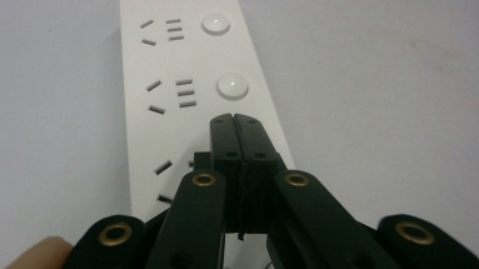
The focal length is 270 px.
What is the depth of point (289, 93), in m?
0.17
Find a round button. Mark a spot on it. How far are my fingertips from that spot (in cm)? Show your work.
Where the fingertips would meet: pixel (238, 155), depth: about 11.2 cm
Round button: pixel (216, 25), depth: about 14.6 cm
Forward = object depth - fingertip depth = 14.6 - 11.2 = 3.4 cm
Right of the fingertips: about -0.8 cm
Down from the fingertips: about -6.9 cm
Straight-line distance = sqrt(forward^2 + right^2 + down^2) = sqrt(3.4^2 + (-0.8)^2 + (-6.9)^2) = 7.7 cm
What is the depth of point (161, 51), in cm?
13.9
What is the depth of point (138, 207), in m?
0.10
